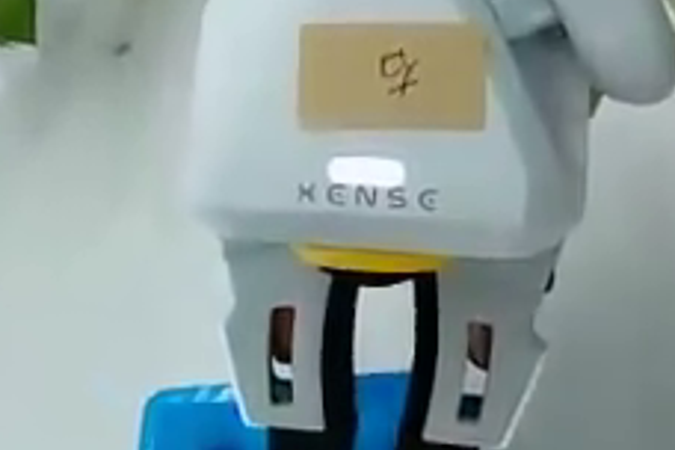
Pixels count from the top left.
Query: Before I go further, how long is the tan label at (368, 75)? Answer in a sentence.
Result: My estimate is 26mm.
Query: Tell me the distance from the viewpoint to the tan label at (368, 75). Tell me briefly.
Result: Somewhere near 85mm.
